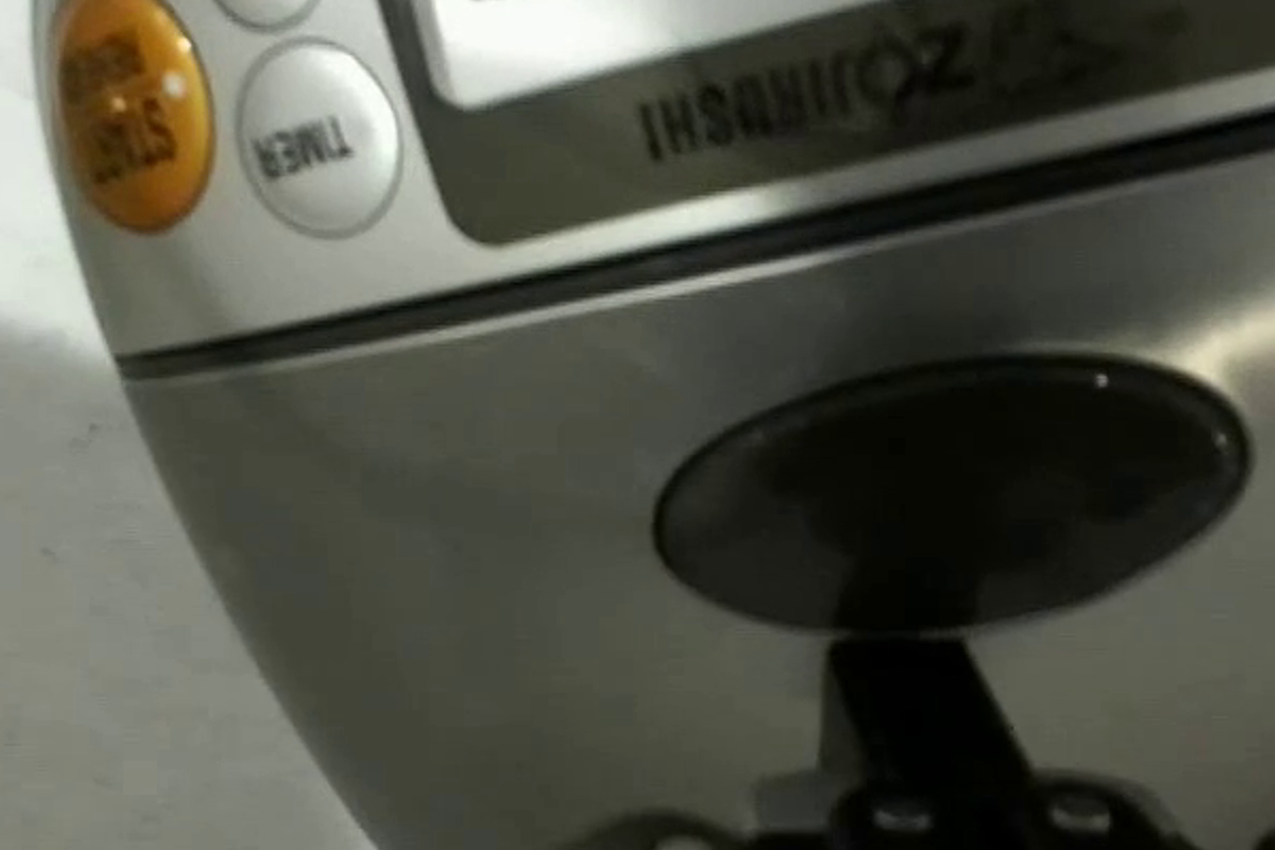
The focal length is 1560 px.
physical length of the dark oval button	5.9 cm
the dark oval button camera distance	15.6 cm
